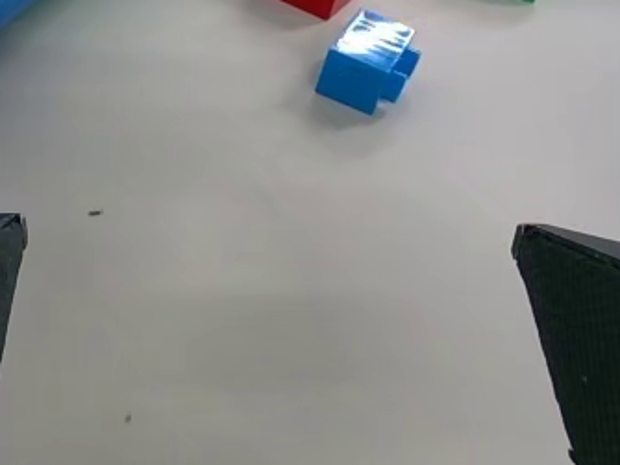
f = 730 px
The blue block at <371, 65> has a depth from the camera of 206 mm.
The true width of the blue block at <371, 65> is 24 mm.
